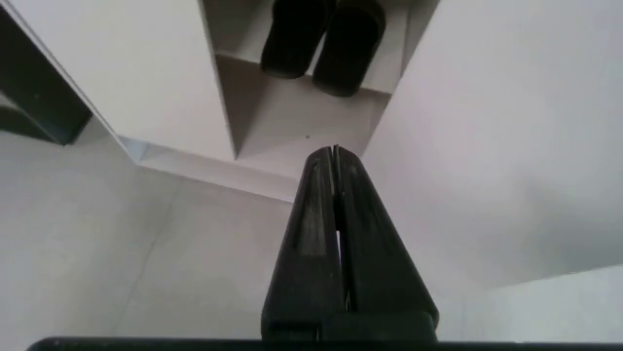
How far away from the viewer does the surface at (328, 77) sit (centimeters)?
49.2 centimeters
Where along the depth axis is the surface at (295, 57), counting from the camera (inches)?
20.1 inches
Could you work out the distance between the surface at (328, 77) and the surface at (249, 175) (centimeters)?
37.4 centimeters
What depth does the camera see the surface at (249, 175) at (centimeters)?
78.4 centimeters
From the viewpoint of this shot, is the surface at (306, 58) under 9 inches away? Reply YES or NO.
NO
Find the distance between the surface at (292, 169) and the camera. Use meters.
0.659 meters
